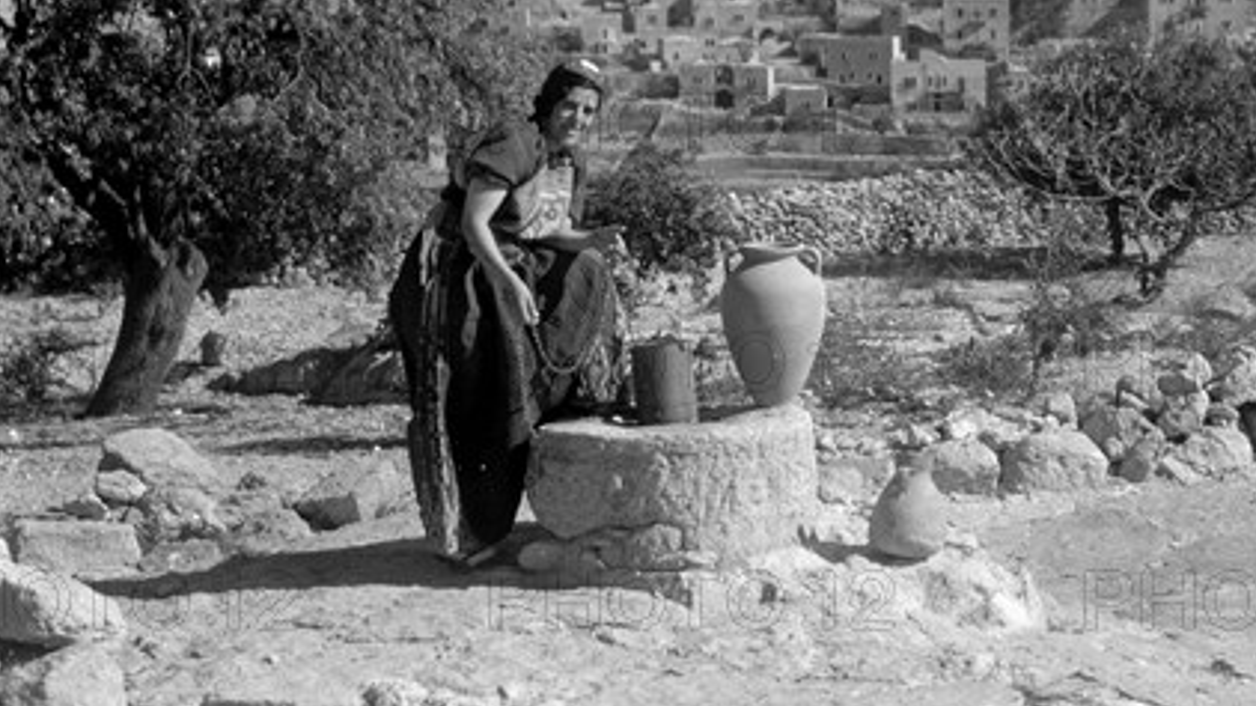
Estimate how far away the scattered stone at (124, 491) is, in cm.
1020.3
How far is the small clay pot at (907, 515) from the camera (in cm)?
850.8
